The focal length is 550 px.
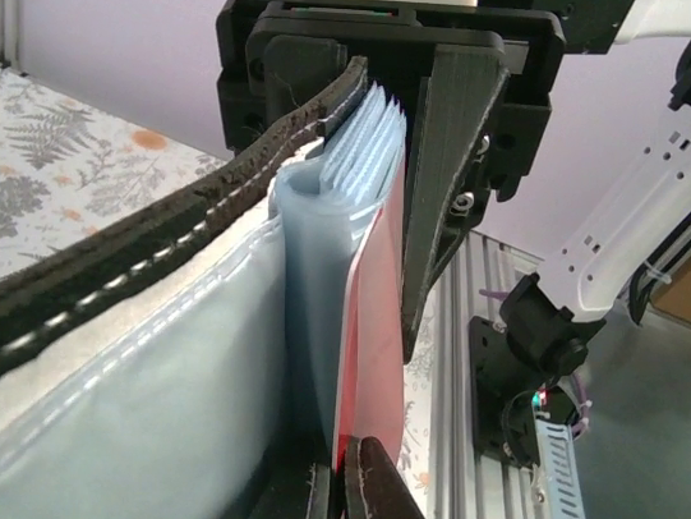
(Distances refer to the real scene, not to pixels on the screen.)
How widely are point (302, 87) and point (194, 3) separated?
2.277ft

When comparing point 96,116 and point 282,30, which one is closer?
point 282,30

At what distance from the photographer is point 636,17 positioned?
26.4cm

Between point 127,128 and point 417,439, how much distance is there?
21.82 inches

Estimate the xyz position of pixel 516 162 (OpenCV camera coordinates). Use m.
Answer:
(0.059, -0.033, 0.192)

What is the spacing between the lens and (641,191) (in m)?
0.458

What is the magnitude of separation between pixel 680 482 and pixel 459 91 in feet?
2.166

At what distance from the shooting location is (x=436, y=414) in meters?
0.569

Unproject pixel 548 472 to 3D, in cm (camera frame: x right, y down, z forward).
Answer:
(20.6, 21.6, 56.1)

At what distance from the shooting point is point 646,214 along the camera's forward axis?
0.458 m

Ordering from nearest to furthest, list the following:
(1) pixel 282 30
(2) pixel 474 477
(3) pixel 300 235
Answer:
1. (3) pixel 300 235
2. (1) pixel 282 30
3. (2) pixel 474 477

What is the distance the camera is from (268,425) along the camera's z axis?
0.083m

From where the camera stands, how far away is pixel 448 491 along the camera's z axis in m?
0.504

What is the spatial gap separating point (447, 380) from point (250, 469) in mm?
556

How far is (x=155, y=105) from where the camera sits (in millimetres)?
827

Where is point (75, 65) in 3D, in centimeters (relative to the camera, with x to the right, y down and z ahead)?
(-40.1, -28.8, 80.9)

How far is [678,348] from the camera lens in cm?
84.1

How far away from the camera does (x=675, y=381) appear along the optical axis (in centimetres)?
77.0

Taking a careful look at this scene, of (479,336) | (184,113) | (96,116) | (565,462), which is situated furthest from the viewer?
(184,113)

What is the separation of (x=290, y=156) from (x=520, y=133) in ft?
0.402

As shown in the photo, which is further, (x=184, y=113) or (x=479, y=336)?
(x=184, y=113)

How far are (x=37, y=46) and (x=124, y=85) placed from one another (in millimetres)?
136
